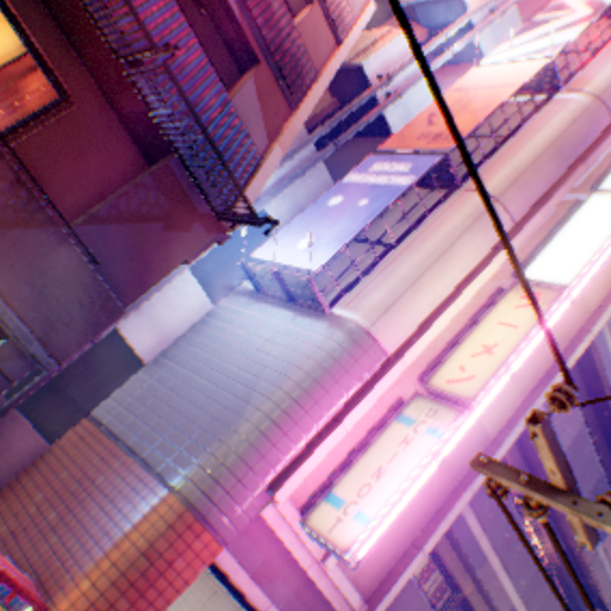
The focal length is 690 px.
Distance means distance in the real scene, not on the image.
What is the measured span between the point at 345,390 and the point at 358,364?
0.56m

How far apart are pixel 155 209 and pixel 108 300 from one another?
1.38 metres

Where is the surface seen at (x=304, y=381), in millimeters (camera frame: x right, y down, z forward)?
(29, 1382, 13012)

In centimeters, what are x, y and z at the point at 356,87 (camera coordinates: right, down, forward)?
(155, -654, 2004)

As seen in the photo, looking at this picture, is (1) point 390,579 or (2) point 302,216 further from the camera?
(2) point 302,216

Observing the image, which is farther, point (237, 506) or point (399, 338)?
point (399, 338)

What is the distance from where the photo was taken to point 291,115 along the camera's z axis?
1283 centimetres

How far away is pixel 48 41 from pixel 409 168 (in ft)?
28.0

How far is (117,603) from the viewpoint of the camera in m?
11.3

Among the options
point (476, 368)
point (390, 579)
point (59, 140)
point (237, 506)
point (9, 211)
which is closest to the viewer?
point (9, 211)

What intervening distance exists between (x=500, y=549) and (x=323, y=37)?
1268 cm

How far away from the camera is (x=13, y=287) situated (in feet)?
28.3

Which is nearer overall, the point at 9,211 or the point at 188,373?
the point at 9,211

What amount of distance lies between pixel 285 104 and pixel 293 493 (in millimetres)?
7175

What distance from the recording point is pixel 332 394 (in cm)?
1302

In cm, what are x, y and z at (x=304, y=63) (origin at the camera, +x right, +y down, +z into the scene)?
(2, -492, 1365)

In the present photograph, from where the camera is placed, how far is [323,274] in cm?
1562

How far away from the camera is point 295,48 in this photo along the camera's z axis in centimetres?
1347

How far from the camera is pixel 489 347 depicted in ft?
44.9

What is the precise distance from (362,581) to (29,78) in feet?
36.4

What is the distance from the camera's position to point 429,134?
1674cm

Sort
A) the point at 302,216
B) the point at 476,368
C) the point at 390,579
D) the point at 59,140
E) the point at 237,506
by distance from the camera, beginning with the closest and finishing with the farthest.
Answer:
1. the point at 59,140
2. the point at 237,506
3. the point at 476,368
4. the point at 390,579
5. the point at 302,216

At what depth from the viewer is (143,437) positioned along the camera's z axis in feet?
45.5
